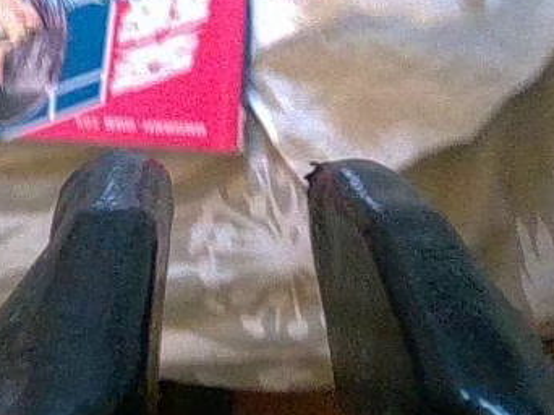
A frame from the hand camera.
[request] Does the point at (389,51) lie beyond 100 mm of the camera? True or false?
[reply] true
[request] Estimate depth: the point at (486,20). In millimetres, please.
[reply] approx. 246 mm
[request] Give me the range from the camera to the point at (420,316). In millimetres, please.
[reply] approx. 66 mm
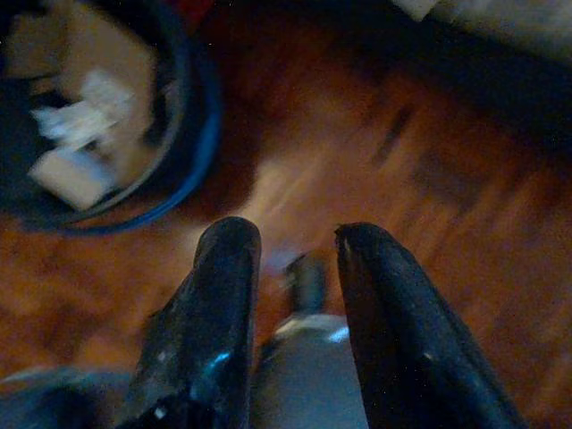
[request] Does the point at (153,284) lie beyond 1200 mm of the camera? True or false?
[reply] false
[request] Estimate depth: the point at (291,143). In millimetres, please.
[reply] approx. 652 mm
[request] Give me the range from the camera to the bin near (107,116). In millimetres, please.
[reply] approx. 537 mm
